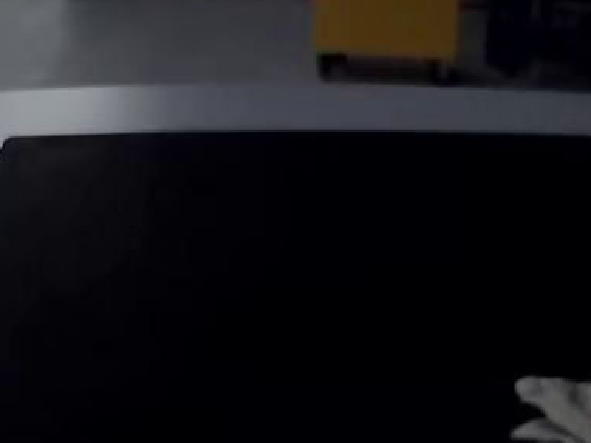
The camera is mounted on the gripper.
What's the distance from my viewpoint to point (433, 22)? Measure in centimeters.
445.3 centimeters
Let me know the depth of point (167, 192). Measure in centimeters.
74.0 centimeters
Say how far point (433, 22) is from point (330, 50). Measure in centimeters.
58.3 centimeters
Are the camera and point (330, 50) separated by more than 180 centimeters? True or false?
true
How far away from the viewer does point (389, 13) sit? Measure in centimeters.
443.9 centimeters
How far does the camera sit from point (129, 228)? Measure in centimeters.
67.0 centimeters
